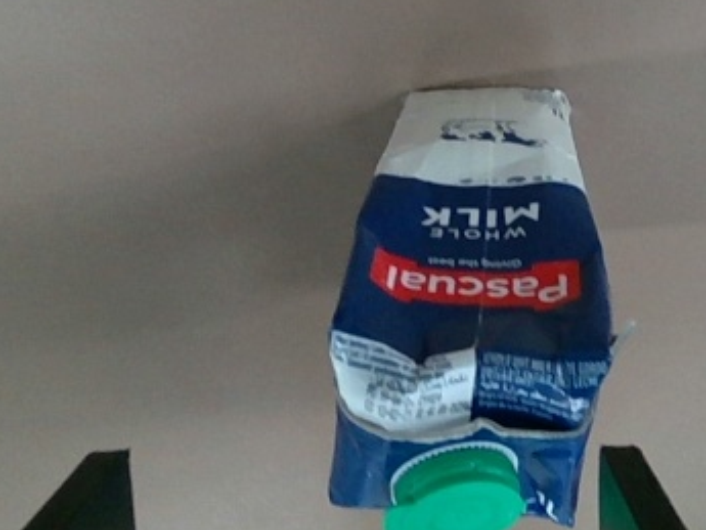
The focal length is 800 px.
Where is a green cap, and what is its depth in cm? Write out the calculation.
Pixel: (461, 496)
Endpoints: (395, 498), (520, 498)
Size in the image = 520 − 395 = 125 px
Actual size ≈ 3.0 cm
Distance from the camera = focal length × actual size / size in the image = 800 × 3.0 / 125 = 19.2 cm
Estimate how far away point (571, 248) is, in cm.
22.1
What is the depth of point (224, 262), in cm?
42.4
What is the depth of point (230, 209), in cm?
40.8
